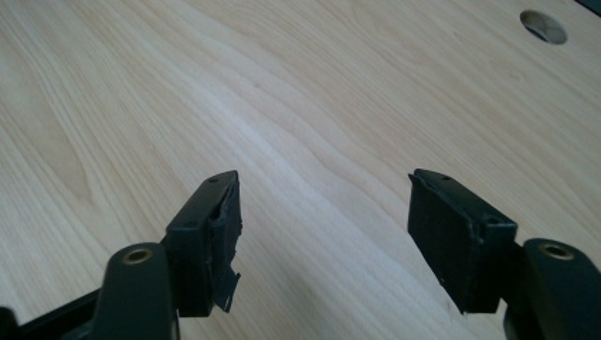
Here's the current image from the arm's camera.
Input: Tell me whether the spot at pixel (587, 115) is closer to the camera than the spot at pixel (16, 84). Yes or no?
Output: No
Input: Who's closer to the camera, the spot at pixel (536, 33) or the spot at pixel (237, 312)?
Output: Closer: the spot at pixel (237, 312)
Input: What depth does the camera see the spot at pixel (437, 289) at? Answer in centimetres.
Output: About 16.0 cm from the camera.
Input: Can you tell how far the spot at pixel (540, 109) is from the camera? Answer in centimetres.
Output: Its depth is about 24.2 cm.
Input: Depth reading at the spot at pixel (464, 114)? Answer in centimetres.
Output: I'd say 22.3 cm.
